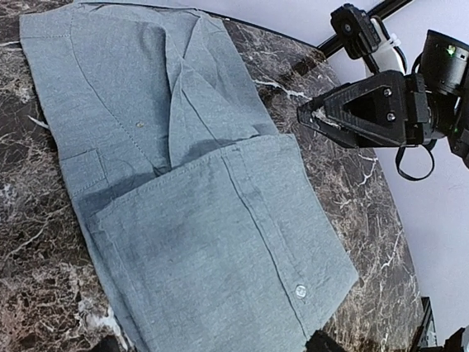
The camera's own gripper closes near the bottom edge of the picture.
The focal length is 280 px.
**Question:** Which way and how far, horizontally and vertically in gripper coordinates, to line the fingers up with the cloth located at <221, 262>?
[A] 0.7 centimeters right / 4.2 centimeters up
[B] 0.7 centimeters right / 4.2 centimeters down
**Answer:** B

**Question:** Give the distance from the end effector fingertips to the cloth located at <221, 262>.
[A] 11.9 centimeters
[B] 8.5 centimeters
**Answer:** A

